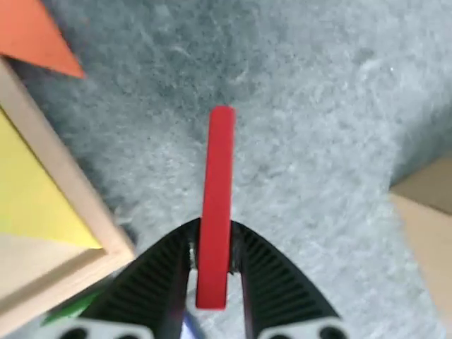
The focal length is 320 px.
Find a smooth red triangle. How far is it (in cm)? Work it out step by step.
Position in the image: (32, 39)
Opposite edges: (33, 63), (49, 14)
Size in pixels = √((49 − 33)² + (63 − 14)²) = 52 px
True size ≈ 2.1 cm
Distance = focal length × true size / size in pixels = 320 × 2.1 / 52 = 12.9 cm
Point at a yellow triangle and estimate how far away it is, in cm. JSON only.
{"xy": [35, 210], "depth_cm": 14.7}
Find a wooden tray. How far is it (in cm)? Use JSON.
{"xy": [43, 272], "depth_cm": 16.0}
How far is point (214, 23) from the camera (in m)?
0.155
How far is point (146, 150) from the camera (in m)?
0.161
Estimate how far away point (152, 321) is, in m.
0.078
